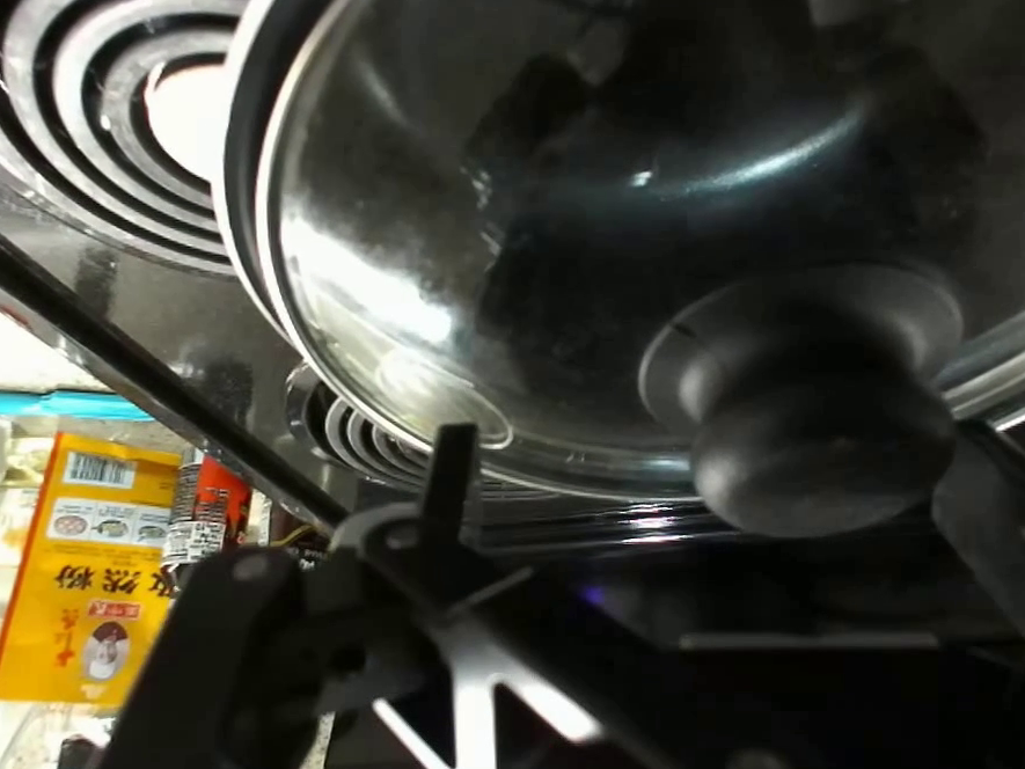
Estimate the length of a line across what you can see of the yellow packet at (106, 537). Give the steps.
Physical size ~ 16.3 cm
Edge pixels: (62, 700), (131, 448)
Size in the image = sqrt((131 - 62)**2 + (700 - 448)**2) = 261 px
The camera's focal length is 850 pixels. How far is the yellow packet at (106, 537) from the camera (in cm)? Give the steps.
Distance from the camera = focal length * physical size / size in the image = 850 * 16.3 / 261 = 53.1 cm
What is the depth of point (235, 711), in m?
0.083
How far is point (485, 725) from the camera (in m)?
0.098
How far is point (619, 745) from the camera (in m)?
0.075
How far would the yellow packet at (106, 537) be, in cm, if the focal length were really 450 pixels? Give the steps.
Distance from the camera = focal length * physical size / size in the image = 450 * 16.3 / 261 = 28.1 cm
